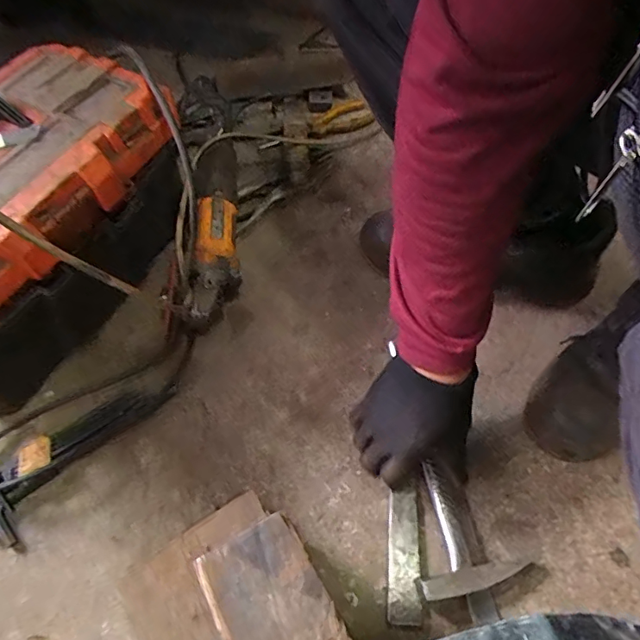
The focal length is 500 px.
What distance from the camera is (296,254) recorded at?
70.0 cm

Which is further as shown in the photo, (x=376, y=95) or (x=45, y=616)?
(x=45, y=616)

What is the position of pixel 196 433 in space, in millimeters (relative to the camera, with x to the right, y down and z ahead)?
(-142, 130, 575)

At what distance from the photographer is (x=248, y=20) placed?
1.122 m

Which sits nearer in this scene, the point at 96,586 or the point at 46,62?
the point at 96,586

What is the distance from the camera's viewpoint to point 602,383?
53.9 cm

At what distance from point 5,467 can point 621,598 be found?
65.7 cm

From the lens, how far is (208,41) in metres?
1.071

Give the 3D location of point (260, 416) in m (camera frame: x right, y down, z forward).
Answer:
(-0.069, 0.112, 0.583)

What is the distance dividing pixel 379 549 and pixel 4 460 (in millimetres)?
423

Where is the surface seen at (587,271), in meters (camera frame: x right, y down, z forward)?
(0.333, -0.061, 0.623)

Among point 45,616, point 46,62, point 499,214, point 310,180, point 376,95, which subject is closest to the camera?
point 499,214

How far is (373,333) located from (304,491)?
209mm

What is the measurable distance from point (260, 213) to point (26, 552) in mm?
488

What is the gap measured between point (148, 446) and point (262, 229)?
1.070 feet

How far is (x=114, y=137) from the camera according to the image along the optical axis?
514 mm

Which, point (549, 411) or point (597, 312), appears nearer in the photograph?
point (549, 411)

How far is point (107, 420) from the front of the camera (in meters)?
0.572

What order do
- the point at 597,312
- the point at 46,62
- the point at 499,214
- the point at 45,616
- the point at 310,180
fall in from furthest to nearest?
1. the point at 310,180
2. the point at 597,312
3. the point at 46,62
4. the point at 45,616
5. the point at 499,214

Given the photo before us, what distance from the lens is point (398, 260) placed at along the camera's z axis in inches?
17.04

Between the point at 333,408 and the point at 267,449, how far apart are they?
3.55 inches

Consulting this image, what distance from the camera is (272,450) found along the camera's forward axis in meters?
0.565

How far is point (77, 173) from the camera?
48.0cm
